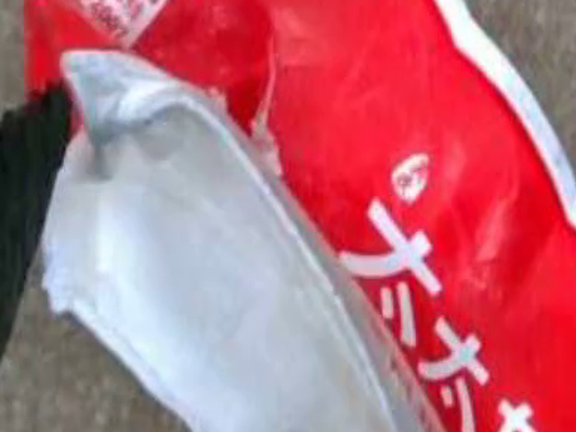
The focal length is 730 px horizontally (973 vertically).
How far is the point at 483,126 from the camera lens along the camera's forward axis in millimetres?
157

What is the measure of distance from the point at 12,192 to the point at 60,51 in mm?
34

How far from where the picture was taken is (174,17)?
143mm

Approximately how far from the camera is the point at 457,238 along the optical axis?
0.158 metres

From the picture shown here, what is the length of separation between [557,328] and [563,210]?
0.065ft

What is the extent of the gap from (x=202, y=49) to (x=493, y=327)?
0.253ft

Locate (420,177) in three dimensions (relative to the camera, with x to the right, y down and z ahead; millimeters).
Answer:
(28, -7, 156)

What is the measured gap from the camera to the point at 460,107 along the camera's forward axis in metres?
0.157

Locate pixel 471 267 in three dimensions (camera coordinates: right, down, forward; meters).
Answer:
(0.040, 0.008, 0.159)

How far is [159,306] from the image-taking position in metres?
0.142

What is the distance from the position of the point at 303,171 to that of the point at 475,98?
0.131 feet

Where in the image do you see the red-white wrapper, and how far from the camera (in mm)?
[398,172], 156 mm

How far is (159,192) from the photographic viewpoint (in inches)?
5.26

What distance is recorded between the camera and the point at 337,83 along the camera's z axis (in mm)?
154

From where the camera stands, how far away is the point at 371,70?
0.507 ft
